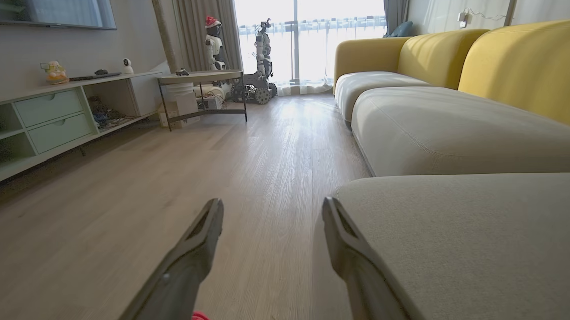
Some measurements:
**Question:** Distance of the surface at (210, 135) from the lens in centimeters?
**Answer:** 206

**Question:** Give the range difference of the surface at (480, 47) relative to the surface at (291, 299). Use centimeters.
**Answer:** 72

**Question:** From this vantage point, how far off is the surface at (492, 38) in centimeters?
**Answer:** 128

